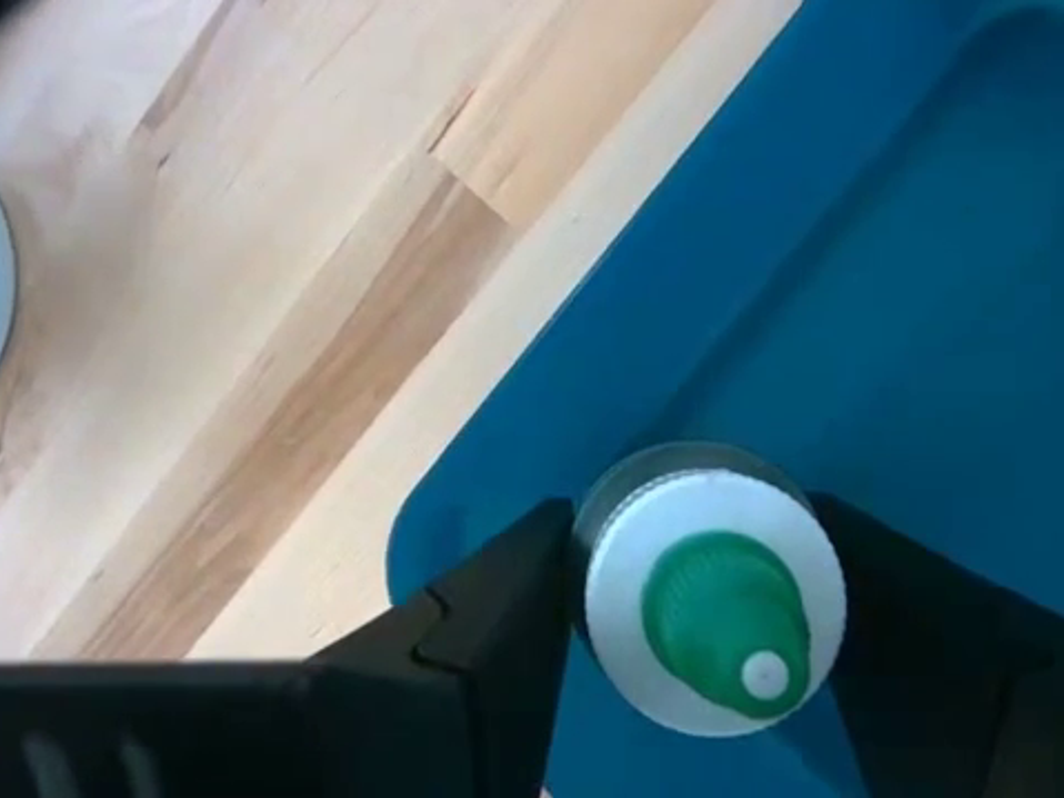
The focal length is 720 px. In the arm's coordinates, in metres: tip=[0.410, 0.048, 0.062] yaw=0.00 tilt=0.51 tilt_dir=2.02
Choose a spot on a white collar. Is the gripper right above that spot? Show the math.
White collar: pixel (625, 645)
Where the gripper would land: (695, 532)
Gap right in the picture ≈ -0.005 m
Gap up in the picture ≈ -0.012 m
Picture right, in the arm's axes = (cos(yaw), sin(yaw)) = (cos(0.00), sin(0.00)) = (1.000, 0.000)
Picture up, in the arm's axes = (-sin(yaw), cos(yaw)) = (0.000, 1.000)
Move = gap right · picture right + gap up · picture up = -0.005 · (1.000, 0.000) + (-0.012) · (0.000, 1.000) = (-0.005, -0.012) m
Target = tip + move = (0.410, 0.048) + (-0.005, -0.012) = (0.405, 0.036) m
Distance to move = √((-0.005)² + (-0.012)²) = 0.013 m
Lined up (within 0.02 m)? 0.013 < 0.02, so yes
